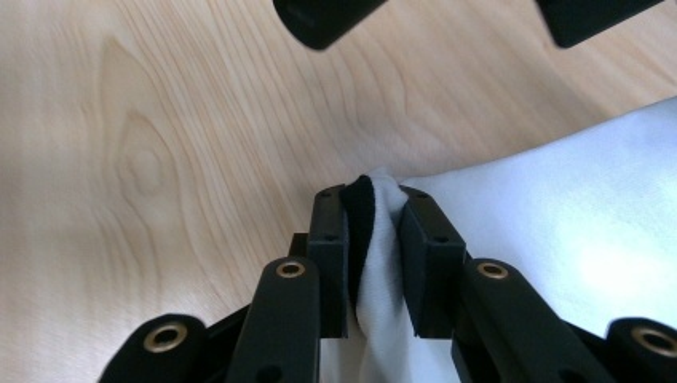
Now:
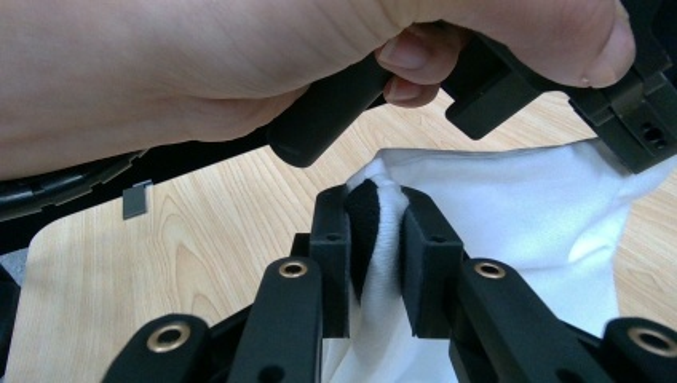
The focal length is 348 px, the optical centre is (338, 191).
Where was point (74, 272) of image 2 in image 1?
out of view
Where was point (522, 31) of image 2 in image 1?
out of view
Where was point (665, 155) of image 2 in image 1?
out of view
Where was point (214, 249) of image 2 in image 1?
[167, 53]
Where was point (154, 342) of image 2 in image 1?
on the gripper
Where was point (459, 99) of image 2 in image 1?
moved
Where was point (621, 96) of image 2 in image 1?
out of view
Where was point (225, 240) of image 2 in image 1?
[186, 43]
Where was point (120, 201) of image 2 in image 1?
out of view
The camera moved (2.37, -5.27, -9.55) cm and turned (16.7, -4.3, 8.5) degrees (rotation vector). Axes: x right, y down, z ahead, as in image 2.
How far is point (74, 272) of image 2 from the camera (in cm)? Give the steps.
Match in image 1: out of view, so can't triangulate
Depth by eye ≈ 28.6 cm
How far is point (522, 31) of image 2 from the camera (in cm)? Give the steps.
Match in image 1: out of view, so can't triangulate
Depth by eye ≈ 5.5 cm
